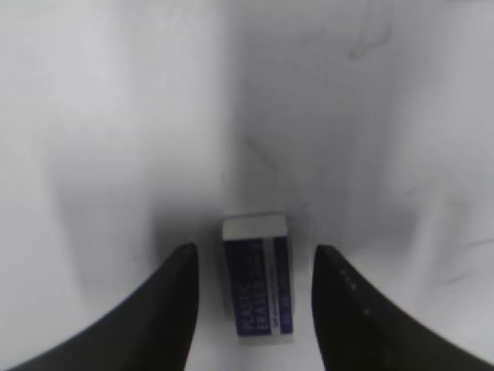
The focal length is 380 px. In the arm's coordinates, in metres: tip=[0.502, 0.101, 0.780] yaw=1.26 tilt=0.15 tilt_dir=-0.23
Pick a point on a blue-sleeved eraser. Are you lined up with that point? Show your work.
Blue-sleeved eraser: at (259, 277)
Spot straight below the gripper: (254, 271)
Gap right in the image ≈ 0.002 m
Gap up in the image ≈ 0.000 m
Image right, in the arm's axes = (cos(yaw), sin(yaw)) = (cos(1.26), sin(1.26)) = (0.306, 0.952)
Image up, in the arm's axes = (-sin(yaw), cos(yaw)) = (-0.952, 0.306)
Move = gap right × image right + gap up × image up = 0.002 × (0.306, 0.952) + 0.000 × (-0.952, 0.306) = (0.001, 0.002) m
Target = tip + move = (0.502, 0.101) + (0.001, 0.002) = (0.503, 0.103) m
Length of the move = √(0.001² + 0.002²) = 0.002 m
Lined up (within 0.02 m)? 0.002 < 0.02, so yes
